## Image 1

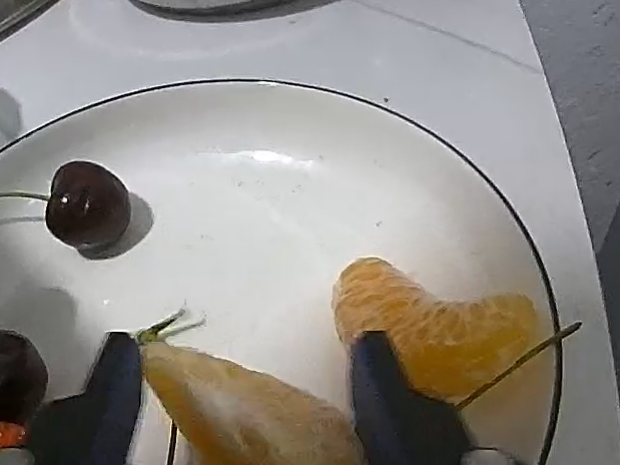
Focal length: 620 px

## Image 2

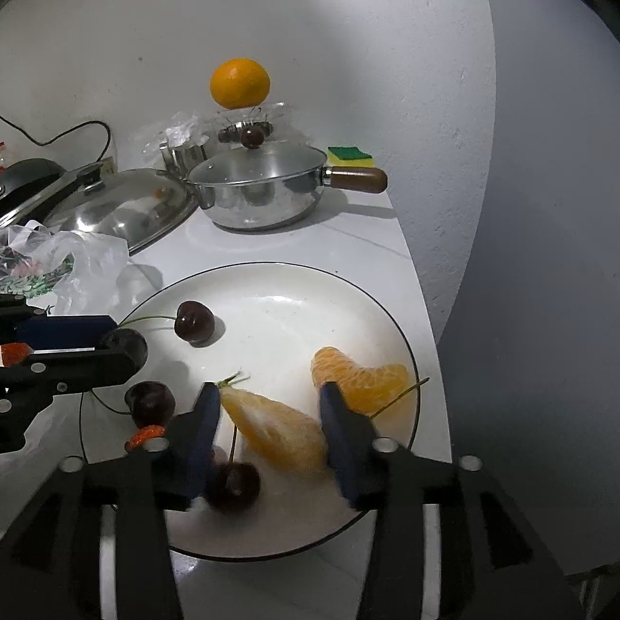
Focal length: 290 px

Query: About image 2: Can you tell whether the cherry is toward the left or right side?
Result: Left.
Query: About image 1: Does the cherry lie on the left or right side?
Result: Left.
